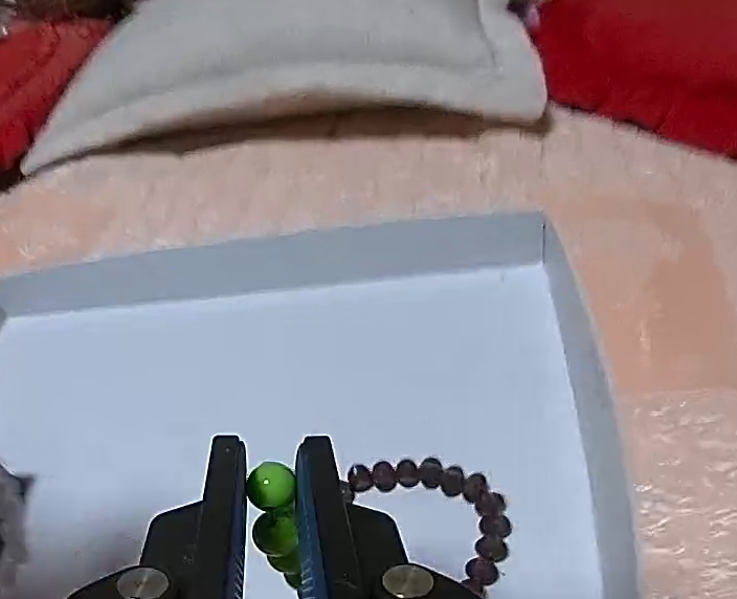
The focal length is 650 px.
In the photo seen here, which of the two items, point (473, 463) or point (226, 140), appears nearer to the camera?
point (473, 463)

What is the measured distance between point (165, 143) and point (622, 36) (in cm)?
37.4

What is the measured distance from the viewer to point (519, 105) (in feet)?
1.272

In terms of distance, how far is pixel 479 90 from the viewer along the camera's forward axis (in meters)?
0.392

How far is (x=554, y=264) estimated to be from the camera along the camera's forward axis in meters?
0.305

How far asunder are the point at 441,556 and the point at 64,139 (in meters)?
0.449

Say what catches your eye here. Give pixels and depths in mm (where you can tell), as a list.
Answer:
- dark bead bracelet (460, 513)
- tray (584, 347): 259 mm
- green bead bracelet (270, 480)

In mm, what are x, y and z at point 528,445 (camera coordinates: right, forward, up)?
(66, 251, -58)

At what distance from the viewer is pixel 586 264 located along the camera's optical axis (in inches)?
12.56

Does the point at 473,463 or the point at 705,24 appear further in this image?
the point at 705,24

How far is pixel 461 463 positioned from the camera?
25.0 cm

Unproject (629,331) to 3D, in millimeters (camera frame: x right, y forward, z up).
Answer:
(123, 284, -15)

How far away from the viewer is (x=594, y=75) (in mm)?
438

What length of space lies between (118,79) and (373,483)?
394 millimetres

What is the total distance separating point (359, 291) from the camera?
0.333 m

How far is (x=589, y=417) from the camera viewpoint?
0.243 m

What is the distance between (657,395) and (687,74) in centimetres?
25.5

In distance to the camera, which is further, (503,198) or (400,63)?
(400,63)
